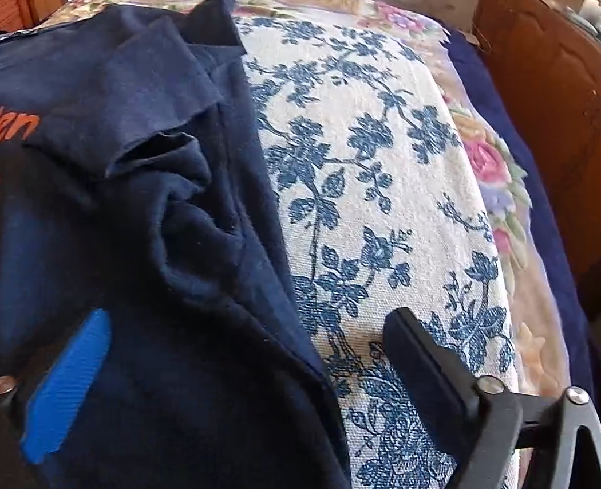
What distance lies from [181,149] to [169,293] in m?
0.054

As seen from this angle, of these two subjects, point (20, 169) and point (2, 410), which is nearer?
point (2, 410)

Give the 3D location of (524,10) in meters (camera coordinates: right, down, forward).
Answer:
(1.044, -0.969, 1.074)

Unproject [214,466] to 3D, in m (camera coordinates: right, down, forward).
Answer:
(-0.023, 0.067, 0.089)

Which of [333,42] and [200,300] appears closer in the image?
[200,300]

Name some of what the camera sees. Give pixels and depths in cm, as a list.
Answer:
- floral bed (392, 178): 17.3 cm

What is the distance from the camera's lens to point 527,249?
50.6 centimetres

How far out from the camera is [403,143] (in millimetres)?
189

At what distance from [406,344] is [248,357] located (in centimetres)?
4.8

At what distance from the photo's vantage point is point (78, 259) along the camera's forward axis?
4.50 inches

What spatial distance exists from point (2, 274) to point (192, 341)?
0.083 m

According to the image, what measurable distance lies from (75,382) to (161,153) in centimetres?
8.9

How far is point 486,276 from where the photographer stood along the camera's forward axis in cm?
14.7

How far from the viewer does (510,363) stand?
0.409 ft

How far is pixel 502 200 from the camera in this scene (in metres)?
0.558

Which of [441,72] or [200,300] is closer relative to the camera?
[200,300]

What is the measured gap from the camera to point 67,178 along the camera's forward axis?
0.399 ft

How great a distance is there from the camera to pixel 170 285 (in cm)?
10.8
